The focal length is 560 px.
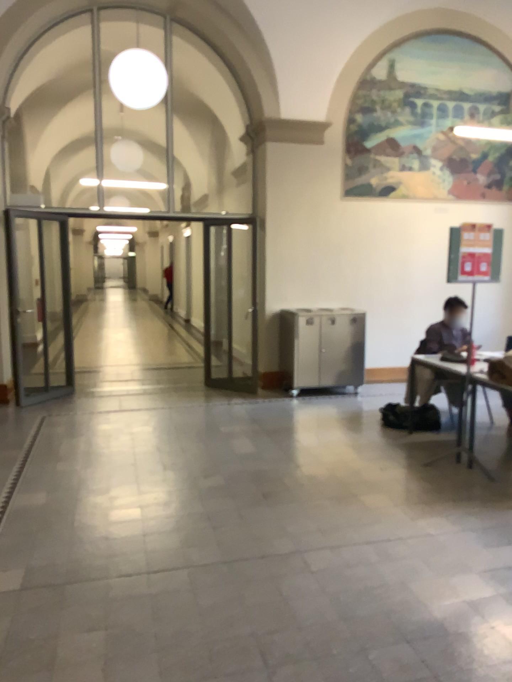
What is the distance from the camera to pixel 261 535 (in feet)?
10.5

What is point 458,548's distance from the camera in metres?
3.05

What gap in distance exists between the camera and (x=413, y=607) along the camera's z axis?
253cm

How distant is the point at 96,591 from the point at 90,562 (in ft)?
0.93

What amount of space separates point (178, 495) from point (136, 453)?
90 cm

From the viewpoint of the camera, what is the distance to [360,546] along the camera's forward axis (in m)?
3.08

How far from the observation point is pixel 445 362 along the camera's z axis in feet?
15.2

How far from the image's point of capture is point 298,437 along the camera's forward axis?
495 cm

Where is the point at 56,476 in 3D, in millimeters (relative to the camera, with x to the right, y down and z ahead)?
(-1428, 1030, 4043)

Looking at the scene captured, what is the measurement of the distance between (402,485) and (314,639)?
180 centimetres

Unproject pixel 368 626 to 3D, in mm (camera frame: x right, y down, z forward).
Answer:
(483, 1252, 2408)

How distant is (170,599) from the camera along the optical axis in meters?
2.59

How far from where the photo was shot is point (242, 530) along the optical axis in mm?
3273

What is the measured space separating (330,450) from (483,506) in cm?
133

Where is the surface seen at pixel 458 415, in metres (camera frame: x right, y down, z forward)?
(1.58, 0.64, 4.36)

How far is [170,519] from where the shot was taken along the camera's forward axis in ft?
11.1

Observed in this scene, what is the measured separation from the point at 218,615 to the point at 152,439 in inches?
97.5
